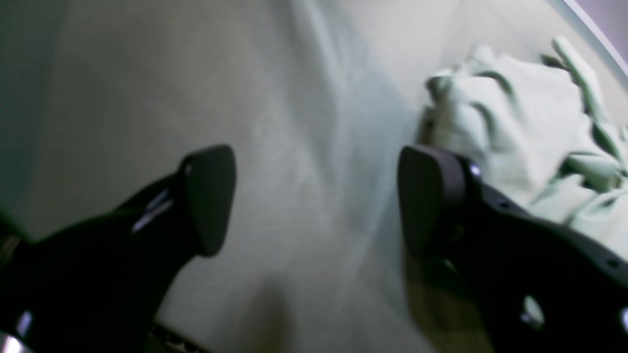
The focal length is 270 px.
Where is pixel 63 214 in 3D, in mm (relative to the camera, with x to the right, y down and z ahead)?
(-143, 20, 147)

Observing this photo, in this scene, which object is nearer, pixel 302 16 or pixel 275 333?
pixel 275 333

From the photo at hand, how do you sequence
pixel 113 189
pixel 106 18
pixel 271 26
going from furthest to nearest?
pixel 271 26, pixel 106 18, pixel 113 189

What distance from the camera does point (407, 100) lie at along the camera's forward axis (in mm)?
256

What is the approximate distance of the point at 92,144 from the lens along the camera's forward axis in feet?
0.536

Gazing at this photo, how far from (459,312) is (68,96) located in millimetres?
310

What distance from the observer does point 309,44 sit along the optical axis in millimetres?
244

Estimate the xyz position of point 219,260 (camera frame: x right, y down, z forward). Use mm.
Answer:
(-62, 50, 164)

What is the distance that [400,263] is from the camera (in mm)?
199

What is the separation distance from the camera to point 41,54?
0.564 ft

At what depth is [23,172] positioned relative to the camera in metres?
0.148

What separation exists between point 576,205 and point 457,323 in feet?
0.545

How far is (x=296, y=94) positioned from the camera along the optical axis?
0.724 ft

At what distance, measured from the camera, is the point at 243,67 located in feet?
0.704

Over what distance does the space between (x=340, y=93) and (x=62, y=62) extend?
0.200m

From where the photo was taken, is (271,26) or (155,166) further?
(271,26)

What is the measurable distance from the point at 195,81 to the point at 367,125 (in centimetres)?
14.1

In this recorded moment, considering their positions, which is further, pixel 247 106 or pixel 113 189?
pixel 247 106

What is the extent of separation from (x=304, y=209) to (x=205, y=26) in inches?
6.72

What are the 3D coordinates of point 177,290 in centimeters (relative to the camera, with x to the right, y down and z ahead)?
(-8.1, 6.4, 15.2)

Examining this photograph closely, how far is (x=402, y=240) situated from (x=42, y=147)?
9.56 inches

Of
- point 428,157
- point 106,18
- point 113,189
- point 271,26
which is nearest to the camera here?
point 428,157

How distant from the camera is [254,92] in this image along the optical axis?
21.0 centimetres
